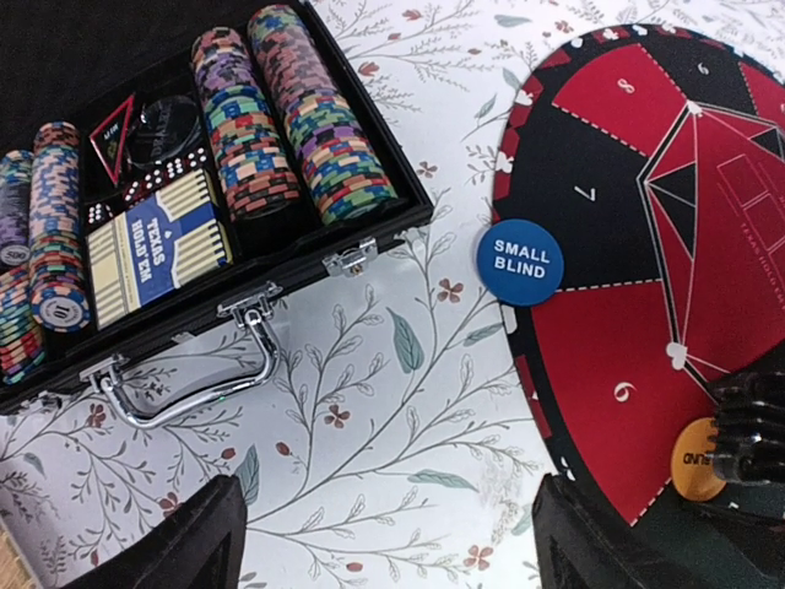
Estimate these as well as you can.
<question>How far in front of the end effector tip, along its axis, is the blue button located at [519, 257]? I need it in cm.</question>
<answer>14.1 cm</answer>
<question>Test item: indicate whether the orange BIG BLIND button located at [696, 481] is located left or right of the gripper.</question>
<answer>right</answer>
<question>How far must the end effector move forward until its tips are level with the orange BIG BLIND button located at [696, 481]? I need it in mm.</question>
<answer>48 mm</answer>
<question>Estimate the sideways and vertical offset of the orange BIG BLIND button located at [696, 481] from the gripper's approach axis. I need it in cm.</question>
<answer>right: 17.1 cm and down: 8.4 cm</answer>
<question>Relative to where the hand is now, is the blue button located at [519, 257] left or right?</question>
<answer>right</answer>
